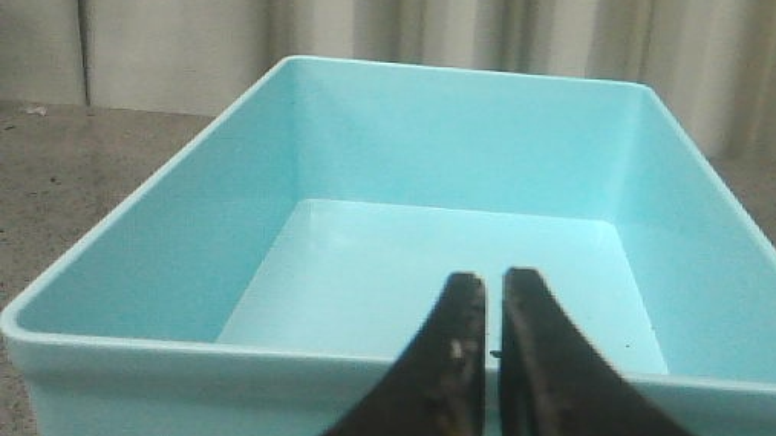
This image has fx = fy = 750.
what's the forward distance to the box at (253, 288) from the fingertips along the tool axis 10.3 inches
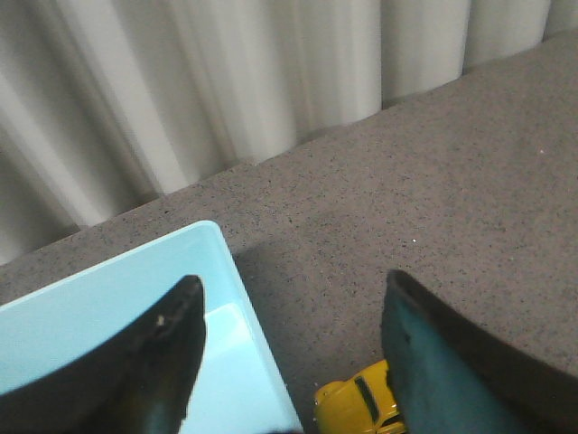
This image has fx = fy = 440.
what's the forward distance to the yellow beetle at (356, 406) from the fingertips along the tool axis 4.6 inches
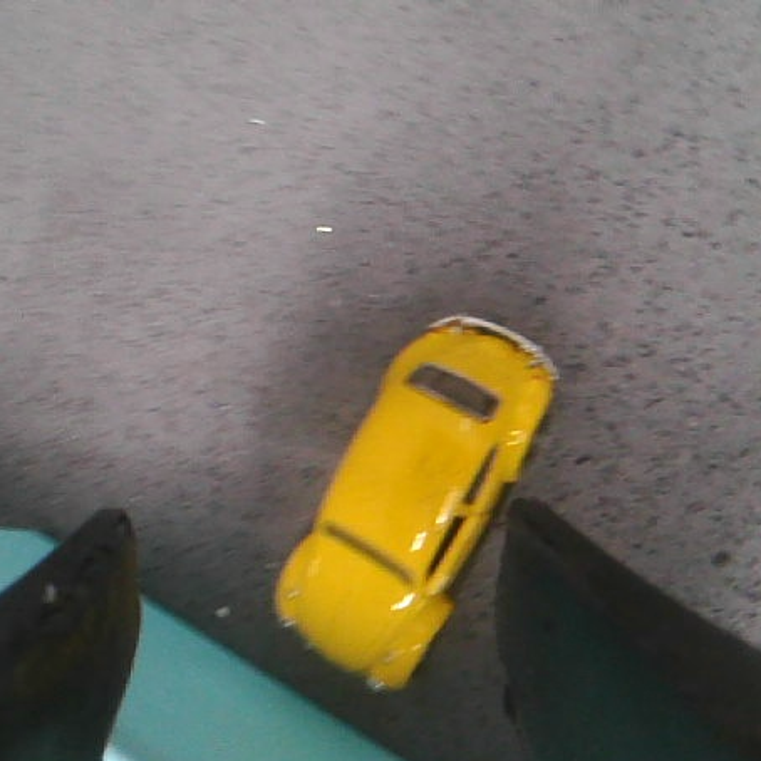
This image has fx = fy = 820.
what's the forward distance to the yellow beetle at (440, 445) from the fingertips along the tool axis 3.8 inches
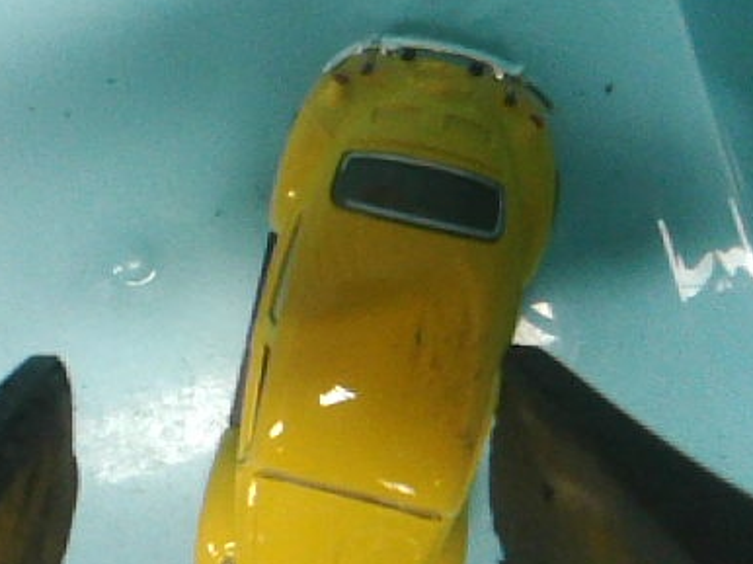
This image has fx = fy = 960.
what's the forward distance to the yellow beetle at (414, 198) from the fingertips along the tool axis 1.2 inches
